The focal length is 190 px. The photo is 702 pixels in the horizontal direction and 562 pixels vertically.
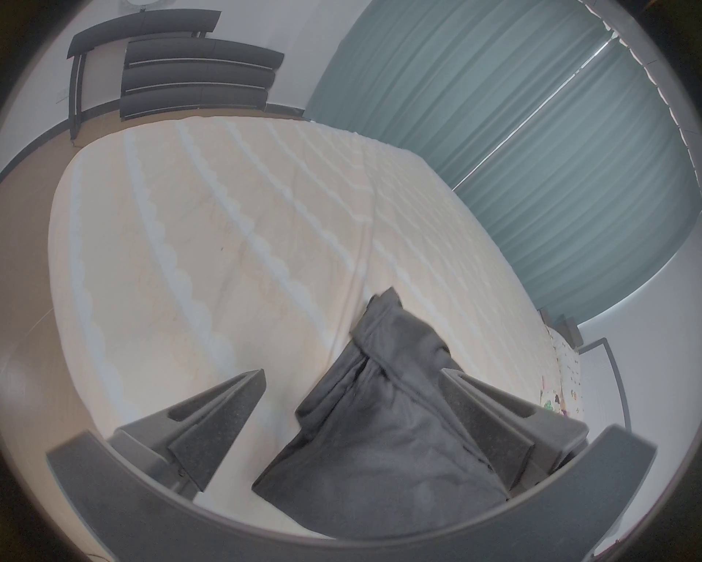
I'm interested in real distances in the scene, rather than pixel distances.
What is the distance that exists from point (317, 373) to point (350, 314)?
0.063 metres

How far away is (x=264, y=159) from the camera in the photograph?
23.1 cm

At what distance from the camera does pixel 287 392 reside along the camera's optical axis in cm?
11.9

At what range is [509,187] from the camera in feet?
3.308

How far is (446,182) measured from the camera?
1.257 meters

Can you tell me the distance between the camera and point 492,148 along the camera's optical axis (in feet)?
3.099

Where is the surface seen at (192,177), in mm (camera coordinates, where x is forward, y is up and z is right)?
(153, 113, -171)

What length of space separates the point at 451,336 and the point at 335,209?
0.249 metres

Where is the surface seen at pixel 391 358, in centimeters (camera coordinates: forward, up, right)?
(17.0, -7.3, 3.9)

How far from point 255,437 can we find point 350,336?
0.358 feet

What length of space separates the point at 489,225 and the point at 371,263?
1501 millimetres

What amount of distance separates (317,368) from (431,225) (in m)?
0.417

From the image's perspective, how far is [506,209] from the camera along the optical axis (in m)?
1.094

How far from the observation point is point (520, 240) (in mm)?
1131

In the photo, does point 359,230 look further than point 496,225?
No

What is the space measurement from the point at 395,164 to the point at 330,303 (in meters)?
0.589

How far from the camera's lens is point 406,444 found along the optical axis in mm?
134

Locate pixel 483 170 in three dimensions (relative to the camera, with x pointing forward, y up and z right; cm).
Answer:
(106.2, 79.2, 95.4)

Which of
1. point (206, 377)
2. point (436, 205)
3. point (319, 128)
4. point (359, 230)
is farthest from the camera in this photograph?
point (436, 205)

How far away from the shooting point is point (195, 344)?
0.330 feet

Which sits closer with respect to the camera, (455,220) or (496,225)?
(455,220)

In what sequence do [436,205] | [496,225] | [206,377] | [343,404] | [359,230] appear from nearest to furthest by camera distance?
1. [206,377]
2. [343,404]
3. [359,230]
4. [436,205]
5. [496,225]
